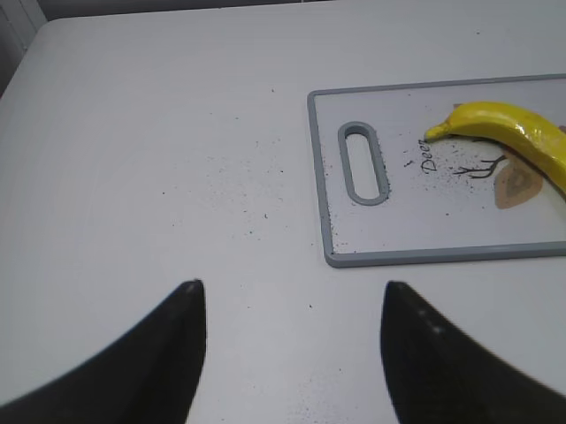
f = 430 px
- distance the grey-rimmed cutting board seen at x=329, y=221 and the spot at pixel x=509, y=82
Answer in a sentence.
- As the crow flies, the grey-rimmed cutting board seen at x=329, y=221 to the spot at pixel x=509, y=82 is 28 cm.
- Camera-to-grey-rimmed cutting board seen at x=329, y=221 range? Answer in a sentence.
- Looking through the camera, the grey-rimmed cutting board seen at x=329, y=221 is about 40 cm away.
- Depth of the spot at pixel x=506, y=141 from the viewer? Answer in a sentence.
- The image puts the spot at pixel x=506, y=141 at a depth of 43 cm.
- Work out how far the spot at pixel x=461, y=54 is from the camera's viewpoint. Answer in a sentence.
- By my estimate, the spot at pixel x=461, y=54 is 54 cm from the camera.
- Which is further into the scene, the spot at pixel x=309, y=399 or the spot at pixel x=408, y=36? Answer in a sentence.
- Comparing how far the spot at pixel x=309, y=399 and the spot at pixel x=408, y=36 are from the camera, the farther is the spot at pixel x=408, y=36.
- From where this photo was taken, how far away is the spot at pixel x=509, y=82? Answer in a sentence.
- The distance between the lens and the spot at pixel x=509, y=82 is 50 cm.
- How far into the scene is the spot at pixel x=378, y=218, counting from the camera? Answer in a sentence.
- The camera's distance to the spot at pixel x=378, y=218 comes out to 39 cm.
